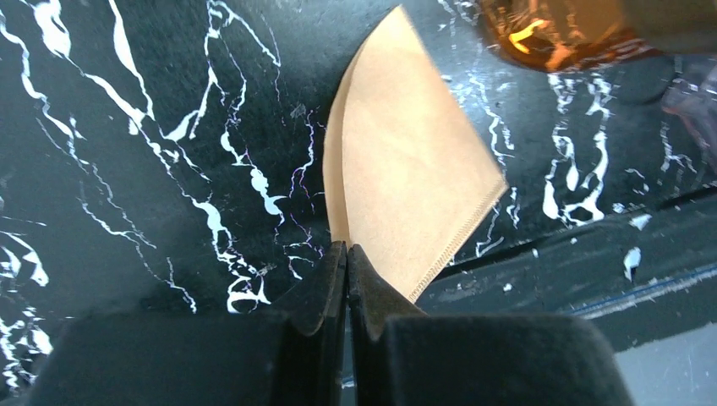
The actual distance between pixel (x=578, y=276) and pixel (x=591, y=136) is close to 101 mm.
Pixel (x=347, y=64) and pixel (x=672, y=240) are 254 mm apart.
The depth of pixel (x=578, y=276) minus the depth of pixel (x=165, y=109) comes out to 74 mm.
The range from the camera to pixel (x=347, y=64) is 179 mm.
The estimated depth of pixel (x=206, y=348) from the camera is 32 mm.
Pixel (x=165, y=109) and pixel (x=107, y=30) are 40 mm apart.
Along the camera's viewing axis, pixel (x=107, y=30) is 162 mm out.
